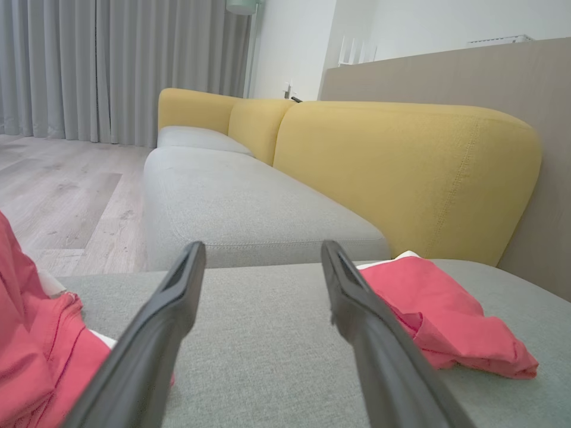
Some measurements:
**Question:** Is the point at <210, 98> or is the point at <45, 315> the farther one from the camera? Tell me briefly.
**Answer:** the point at <210, 98>

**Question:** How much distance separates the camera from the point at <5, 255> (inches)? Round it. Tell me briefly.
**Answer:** That's 8 inches.

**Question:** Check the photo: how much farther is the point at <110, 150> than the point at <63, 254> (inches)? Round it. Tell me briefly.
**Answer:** The point at <110, 150> sits 70 inches further back.

